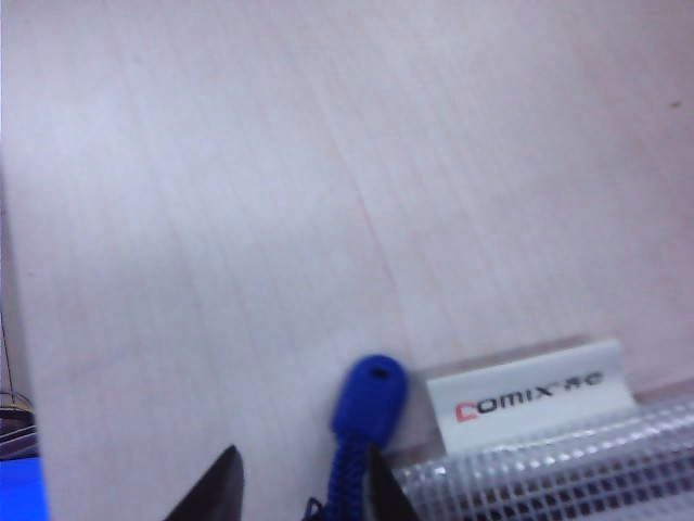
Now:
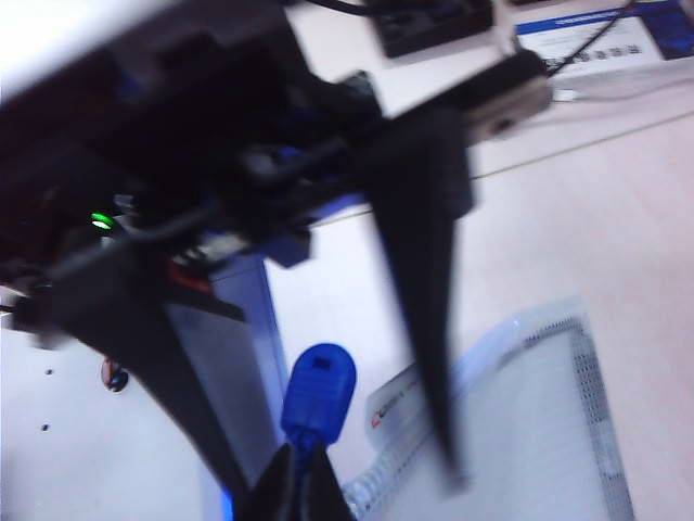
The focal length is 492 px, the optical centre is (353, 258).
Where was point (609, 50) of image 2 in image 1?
out of view
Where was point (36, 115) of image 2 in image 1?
moved
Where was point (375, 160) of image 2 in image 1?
moved
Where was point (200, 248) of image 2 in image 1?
moved
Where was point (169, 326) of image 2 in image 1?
moved
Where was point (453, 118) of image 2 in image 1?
moved
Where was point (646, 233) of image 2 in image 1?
out of view
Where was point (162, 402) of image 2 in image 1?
moved
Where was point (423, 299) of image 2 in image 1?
moved
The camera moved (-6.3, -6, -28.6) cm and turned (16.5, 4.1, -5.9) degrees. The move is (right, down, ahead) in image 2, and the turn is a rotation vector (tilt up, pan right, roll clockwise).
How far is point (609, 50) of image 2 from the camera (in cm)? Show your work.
Same point in image 1: out of view, so can't triangulate
Estimated depth ~ 53.1 cm
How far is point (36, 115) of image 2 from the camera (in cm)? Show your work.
Same point in image 1: it moved, so can't triangulate
Estimated depth ~ 9.0 cm
